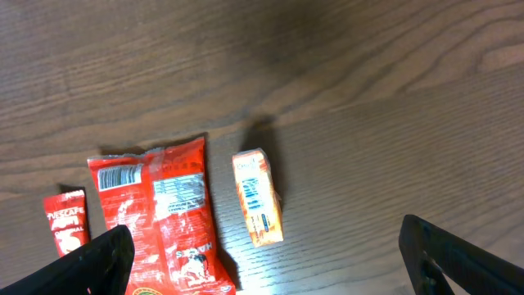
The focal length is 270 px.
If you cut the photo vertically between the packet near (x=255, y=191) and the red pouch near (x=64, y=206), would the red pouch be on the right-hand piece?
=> no
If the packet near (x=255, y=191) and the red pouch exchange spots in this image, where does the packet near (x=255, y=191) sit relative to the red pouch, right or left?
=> left
